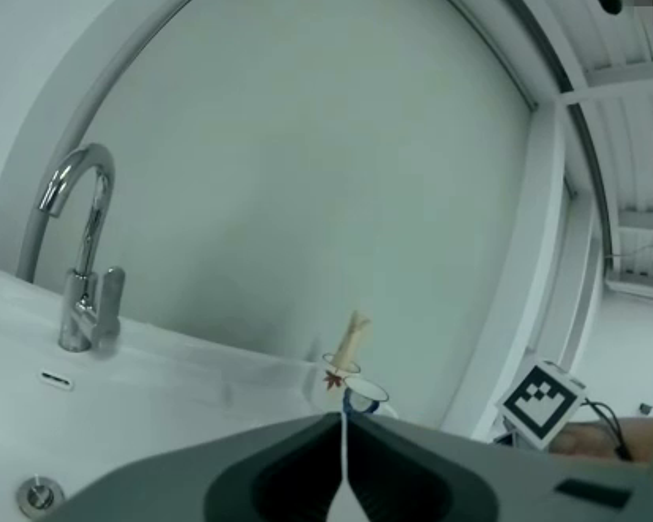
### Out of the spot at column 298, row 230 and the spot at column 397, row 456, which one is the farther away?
The spot at column 298, row 230.

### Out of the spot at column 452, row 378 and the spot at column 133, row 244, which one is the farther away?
The spot at column 452, row 378.

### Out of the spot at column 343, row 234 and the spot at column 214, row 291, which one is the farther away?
The spot at column 343, row 234.

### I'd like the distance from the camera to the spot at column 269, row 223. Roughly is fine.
About 554 mm.

